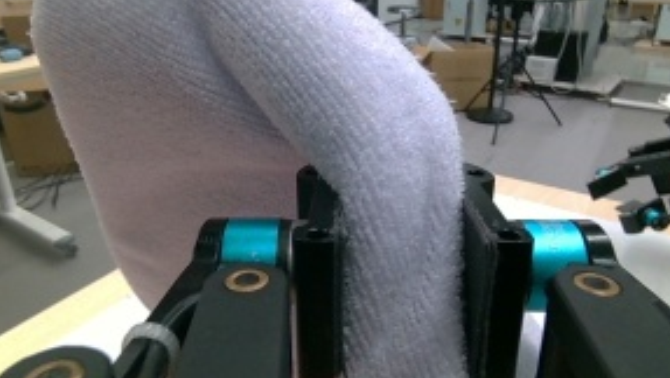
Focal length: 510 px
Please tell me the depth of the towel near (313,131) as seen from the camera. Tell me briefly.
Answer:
The camera is separated from the towel near (313,131) by 8.7 cm.
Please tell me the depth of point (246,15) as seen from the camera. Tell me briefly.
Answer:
The camera is separated from point (246,15) by 8.8 cm.
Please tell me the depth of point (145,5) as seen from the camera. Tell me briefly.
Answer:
The camera is separated from point (145,5) by 9.2 cm.
